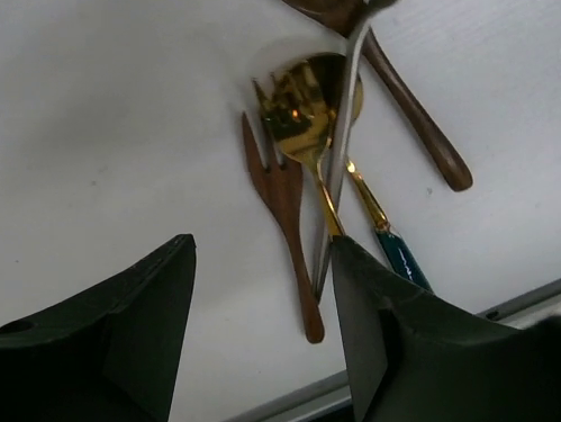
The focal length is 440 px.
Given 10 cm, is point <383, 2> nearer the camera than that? no
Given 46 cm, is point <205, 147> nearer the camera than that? yes
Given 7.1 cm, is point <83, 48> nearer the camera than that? no
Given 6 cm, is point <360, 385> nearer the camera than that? no
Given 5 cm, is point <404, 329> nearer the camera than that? no
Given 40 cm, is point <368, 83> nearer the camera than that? yes
